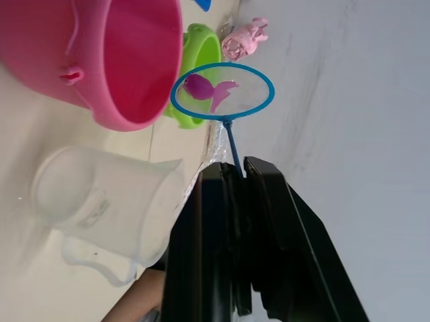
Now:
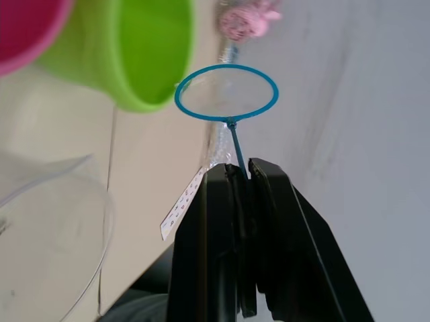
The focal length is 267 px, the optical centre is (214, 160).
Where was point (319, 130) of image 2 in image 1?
[300, 131]
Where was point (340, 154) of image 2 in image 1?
[317, 150]
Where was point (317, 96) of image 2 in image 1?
[298, 103]
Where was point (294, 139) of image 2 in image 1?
[279, 138]
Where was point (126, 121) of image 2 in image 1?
[157, 131]
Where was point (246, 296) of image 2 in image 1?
on the gripper
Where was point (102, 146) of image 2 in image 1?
[143, 151]
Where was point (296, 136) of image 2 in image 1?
[281, 136]
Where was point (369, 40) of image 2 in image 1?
[339, 58]
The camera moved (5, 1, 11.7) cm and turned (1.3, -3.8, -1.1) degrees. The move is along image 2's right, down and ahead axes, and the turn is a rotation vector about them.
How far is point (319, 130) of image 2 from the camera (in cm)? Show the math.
In image 1: (300, 131)
Lens distortion: small
With the camera's turn undone = (300, 131) rotated by (-1.3, 3.8, 1.1) degrees = (320, 138)
Parallax in y = 138 - 130 = 8 px, too small to triangulate
Depth ≈ 66.4 cm
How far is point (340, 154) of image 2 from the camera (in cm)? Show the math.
In image 1: (317, 150)
Lens distortion: small
With the camera's turn undone = (317, 150) rotated by (-1.3, 3.8, 1.1) degrees = (338, 158)
Parallax in y = 158 - 154 = 4 px, too small to triangulate
Depth ≈ 66.1 cm
